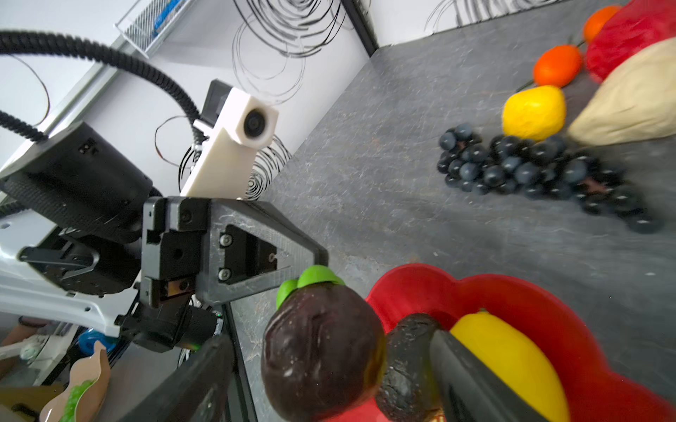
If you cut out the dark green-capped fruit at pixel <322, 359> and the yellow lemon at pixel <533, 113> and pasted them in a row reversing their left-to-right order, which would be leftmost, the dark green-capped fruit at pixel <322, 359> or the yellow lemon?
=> The yellow lemon
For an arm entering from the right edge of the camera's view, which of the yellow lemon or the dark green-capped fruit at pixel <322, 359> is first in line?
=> The yellow lemon
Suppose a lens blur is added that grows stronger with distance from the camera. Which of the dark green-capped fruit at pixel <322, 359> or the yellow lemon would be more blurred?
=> The yellow lemon
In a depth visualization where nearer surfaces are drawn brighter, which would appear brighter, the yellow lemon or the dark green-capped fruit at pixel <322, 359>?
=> The dark green-capped fruit
